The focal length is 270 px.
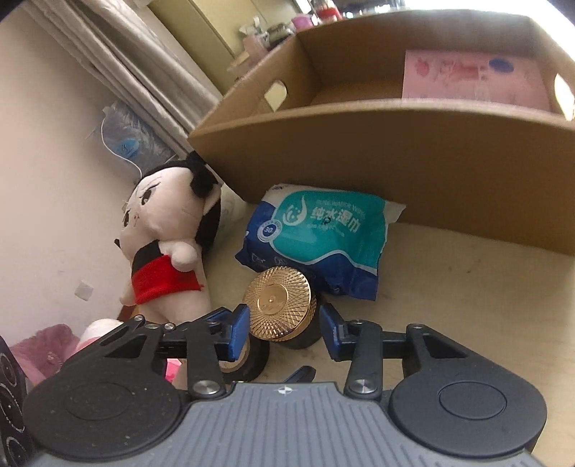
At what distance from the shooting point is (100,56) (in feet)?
2.115

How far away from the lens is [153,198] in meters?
0.223

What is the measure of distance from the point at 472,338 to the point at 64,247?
1.483m

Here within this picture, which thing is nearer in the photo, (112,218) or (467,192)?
(467,192)

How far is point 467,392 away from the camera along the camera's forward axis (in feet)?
0.157

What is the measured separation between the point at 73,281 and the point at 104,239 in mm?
286

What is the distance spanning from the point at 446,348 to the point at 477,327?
0.111 metres

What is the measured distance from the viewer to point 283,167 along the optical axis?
8.36 inches

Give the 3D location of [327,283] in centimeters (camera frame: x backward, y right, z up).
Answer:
(-16.6, 2.3, -2.3)

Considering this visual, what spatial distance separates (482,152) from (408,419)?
13.5 cm

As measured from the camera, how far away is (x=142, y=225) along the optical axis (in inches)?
8.82

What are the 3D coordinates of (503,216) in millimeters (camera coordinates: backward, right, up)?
(-139, 144, 21)

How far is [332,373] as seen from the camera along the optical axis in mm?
181

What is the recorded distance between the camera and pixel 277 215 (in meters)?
0.190

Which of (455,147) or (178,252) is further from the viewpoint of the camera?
(178,252)

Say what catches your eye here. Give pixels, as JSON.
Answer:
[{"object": "upright gold-lidded jar", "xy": [278, 305]}]

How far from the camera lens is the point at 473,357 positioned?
0.200ft

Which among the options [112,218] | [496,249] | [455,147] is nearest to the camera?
[455,147]
